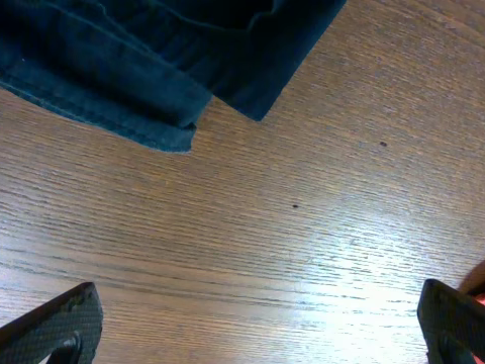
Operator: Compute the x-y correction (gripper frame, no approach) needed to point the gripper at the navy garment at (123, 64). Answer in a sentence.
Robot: Aligning the claw with the navy garment at (123, 64) in the tool frame takes 4.2 cm to the left and 6.1 cm up.
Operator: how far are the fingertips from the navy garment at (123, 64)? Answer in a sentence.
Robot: The navy garment at (123, 64) lies roughly 8.2 cm from the fingertips.
